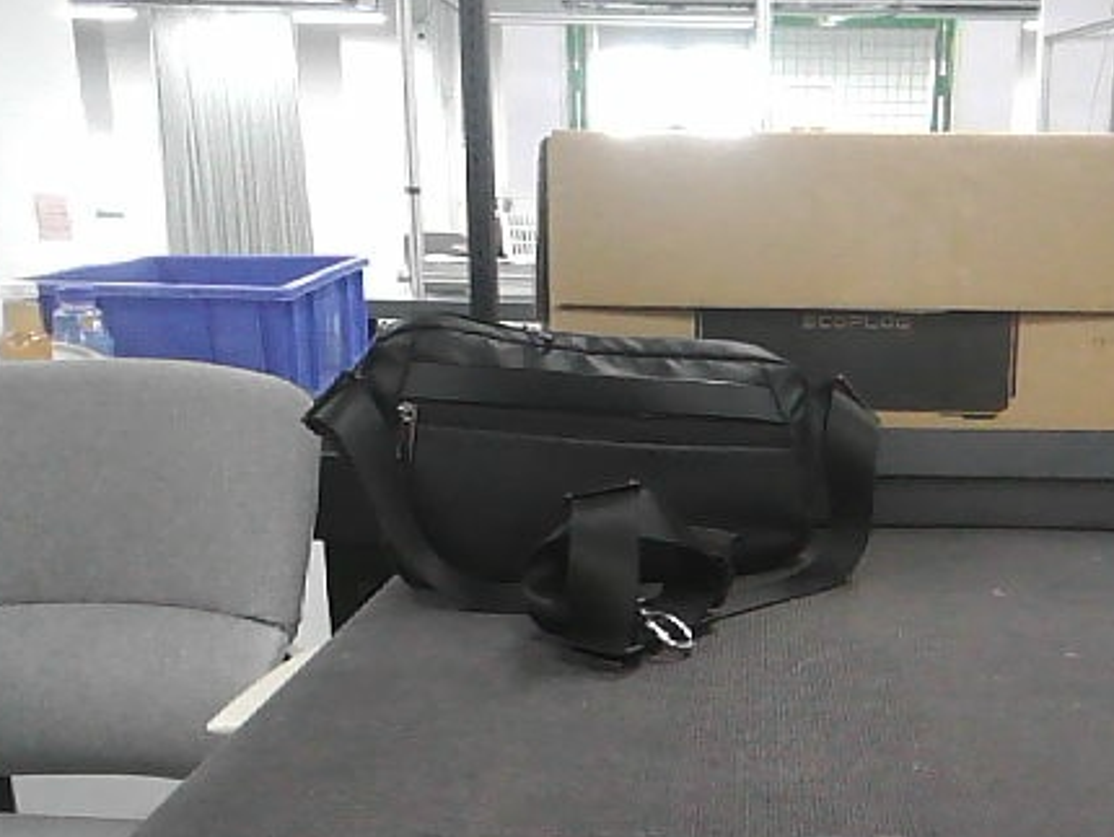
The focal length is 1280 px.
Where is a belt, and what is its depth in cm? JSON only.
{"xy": [604, 571], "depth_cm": 67.0}
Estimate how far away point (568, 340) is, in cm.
83.2
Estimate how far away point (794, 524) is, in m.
0.838
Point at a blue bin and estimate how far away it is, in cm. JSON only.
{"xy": [169, 312], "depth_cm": 148.5}
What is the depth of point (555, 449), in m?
0.795
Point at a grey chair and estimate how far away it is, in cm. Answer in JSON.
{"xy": [102, 550], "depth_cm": 121.7}
